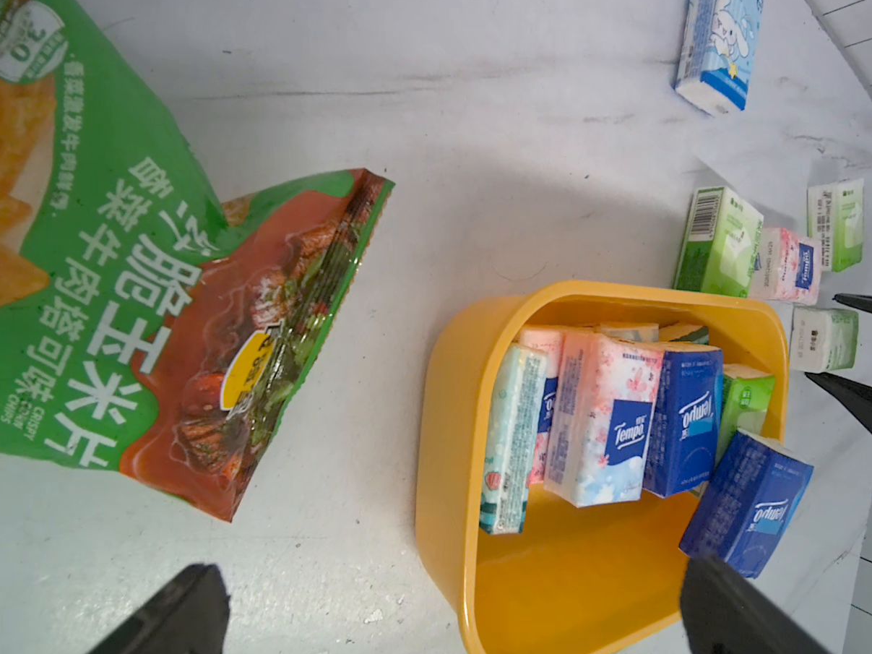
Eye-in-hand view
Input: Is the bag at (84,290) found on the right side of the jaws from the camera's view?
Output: No.
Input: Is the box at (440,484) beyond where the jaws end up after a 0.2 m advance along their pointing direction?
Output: No.
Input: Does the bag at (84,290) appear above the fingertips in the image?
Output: Yes.
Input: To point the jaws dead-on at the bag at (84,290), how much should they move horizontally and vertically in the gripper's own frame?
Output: Left 9.0 cm, up 3.6 cm.
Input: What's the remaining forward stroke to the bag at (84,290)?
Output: 4.8 cm.
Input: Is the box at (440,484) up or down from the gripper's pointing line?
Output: Down.
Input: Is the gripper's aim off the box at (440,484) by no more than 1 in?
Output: No.
